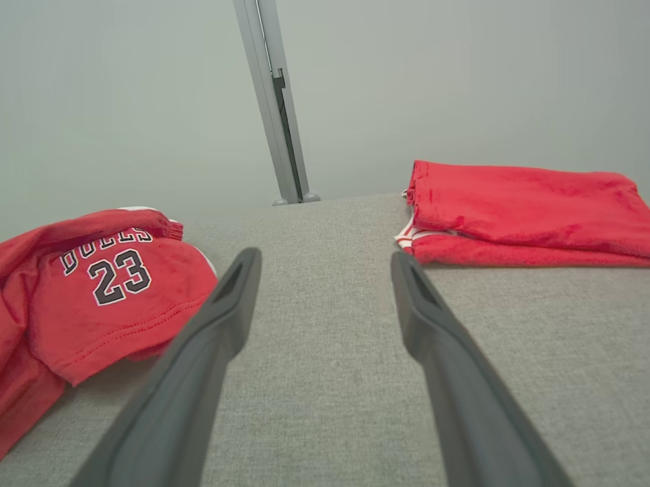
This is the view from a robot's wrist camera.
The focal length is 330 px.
(1) If I'm looking through this camera, how far away is the folded garment at (534, 213)? Use a full sentence.
Solution: Seen from the camera, the folded garment at (534, 213) lies at a depth of 279 mm.
(2) Which is more close to camera, the spot at pixel (254, 416) or the spot at pixel (189, 164)? Use a full sentence.
Solution: The nearer to the camera, of the spot at pixel (254, 416) and the spot at pixel (189, 164), is the spot at pixel (254, 416).
(3) How far is the folded garment at (534, 213) away from the spot at pixel (305, 151)? Use a full sentence.
Solution: The vector from the folded garment at (534, 213) to the spot at pixel (305, 151) has a length of 490 mm.
(4) From the camera's viewpoint, is the spot at pixel (439, 189) closer in than the spot at pixel (305, 151)? Yes or no?
Solution: Yes
(5) Report the point-to-point distance between the spot at pixel (112, 109) and the spot at pixel (439, 189). Use a full sentence.
Solution: The distance of the spot at pixel (112, 109) from the spot at pixel (439, 189) is about 661 mm.
(6) Give the depth of the spot at pixel (112, 109) relative to the camera. Use a full sentence.
Solution: Measured from the camera, the spot at pixel (112, 109) is 649 mm away.
(7) The spot at pixel (189, 164) and the spot at pixel (640, 92): distance? Use a full sentence.
Solution: Measured point to point, the spot at pixel (189, 164) and the spot at pixel (640, 92) are 875 mm apart.
